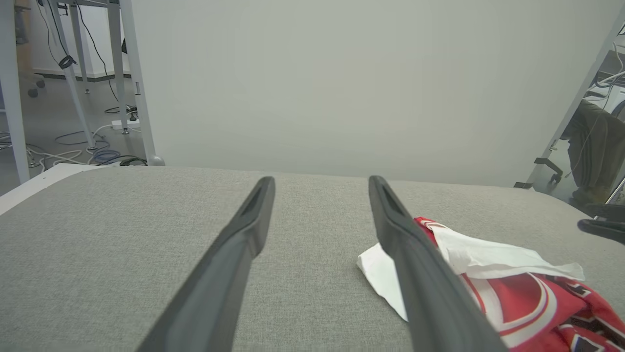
Does the camera see the spot at pixel (542, 302) at a greater distance than the spot at pixel (129, 12)? Answer in JSON.
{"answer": false}

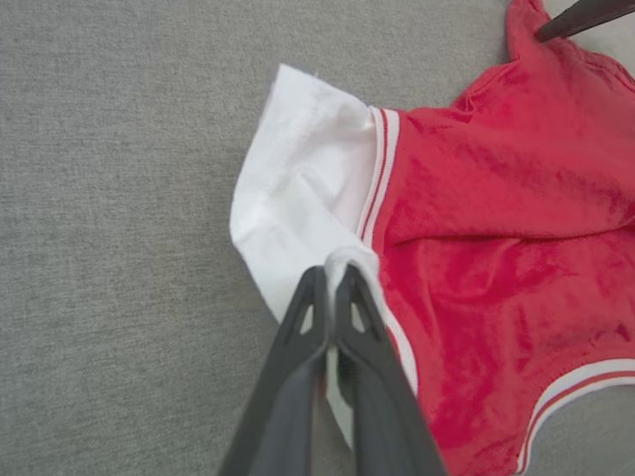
Does the camera see the spot at pixel (160, 34) at a greater distance than the garment at (525, 239)? Answer in JSON.
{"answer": false}

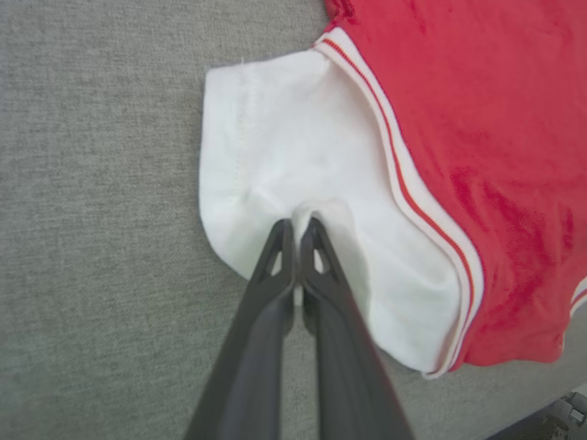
Does the camera see the spot at pixel (110, 167) at a greater distance than the spot at pixel (378, 312)? Answer in JSON.
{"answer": false}

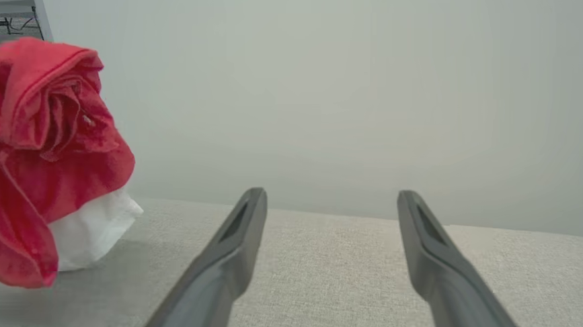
Does the camera see the garment at (25, 156) at a greater distance than the spot at pixel (218, 118)? Answer in JSON.
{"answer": false}

